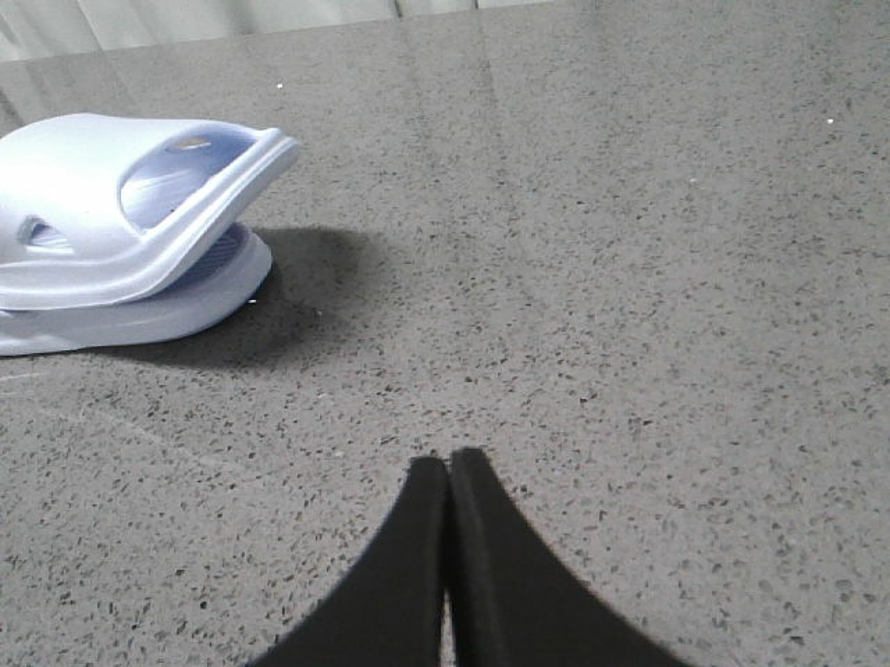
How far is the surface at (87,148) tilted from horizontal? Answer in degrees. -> 12 deg
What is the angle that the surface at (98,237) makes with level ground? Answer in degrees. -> 71 deg
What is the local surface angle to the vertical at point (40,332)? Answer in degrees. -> 3 deg
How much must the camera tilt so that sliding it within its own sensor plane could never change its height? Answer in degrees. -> 49 deg
